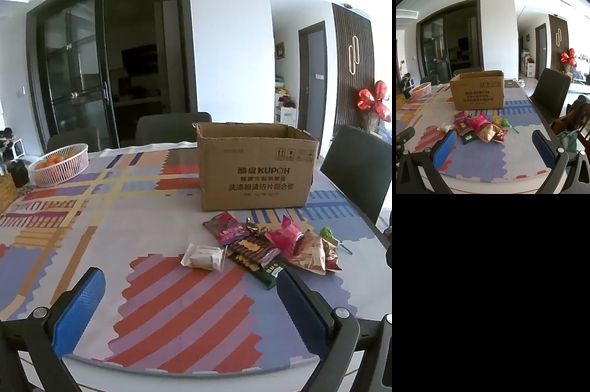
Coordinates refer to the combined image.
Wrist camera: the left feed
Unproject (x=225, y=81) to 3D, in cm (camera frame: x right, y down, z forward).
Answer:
(21.6, -84.6, 135.6)

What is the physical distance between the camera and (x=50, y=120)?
158.4cm

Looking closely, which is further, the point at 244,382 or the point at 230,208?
the point at 230,208

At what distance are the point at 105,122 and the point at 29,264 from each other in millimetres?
1648

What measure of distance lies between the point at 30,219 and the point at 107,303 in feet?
1.25

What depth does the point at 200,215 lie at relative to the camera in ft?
1.34

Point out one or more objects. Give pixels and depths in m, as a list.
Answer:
- open cardboard box (256,169): 0.365 m
- white wrapped snack (203,256): 0.284 m

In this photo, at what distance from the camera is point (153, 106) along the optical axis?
245.4 cm

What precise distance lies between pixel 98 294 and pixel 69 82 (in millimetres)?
2059

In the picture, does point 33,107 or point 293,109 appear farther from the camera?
point 293,109

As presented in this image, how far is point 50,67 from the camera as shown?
52.31 inches

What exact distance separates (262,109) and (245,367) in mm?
1616

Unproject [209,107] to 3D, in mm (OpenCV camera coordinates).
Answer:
(101, -670, 1463)

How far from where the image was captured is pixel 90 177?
61.8 centimetres

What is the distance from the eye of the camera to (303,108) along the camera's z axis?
3.08m

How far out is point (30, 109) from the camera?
1.42 m

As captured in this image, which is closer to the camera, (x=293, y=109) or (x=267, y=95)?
(x=267, y=95)

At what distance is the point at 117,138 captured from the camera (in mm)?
1724
